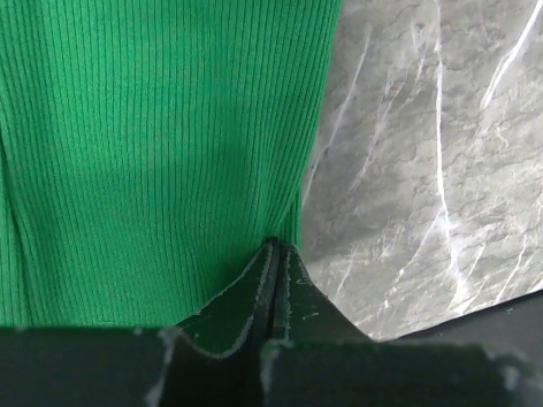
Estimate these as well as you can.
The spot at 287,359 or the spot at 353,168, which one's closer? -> The spot at 287,359 is nearer.
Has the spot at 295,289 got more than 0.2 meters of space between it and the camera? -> no
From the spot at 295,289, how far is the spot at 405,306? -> Just about 0.104 meters.
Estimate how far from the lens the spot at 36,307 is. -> Looks like 0.141 meters.
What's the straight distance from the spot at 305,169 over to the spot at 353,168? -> 0.017 meters or so.
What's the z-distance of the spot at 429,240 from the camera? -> The camera is 0.170 meters from the spot at 429,240.
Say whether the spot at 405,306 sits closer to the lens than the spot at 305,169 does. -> no
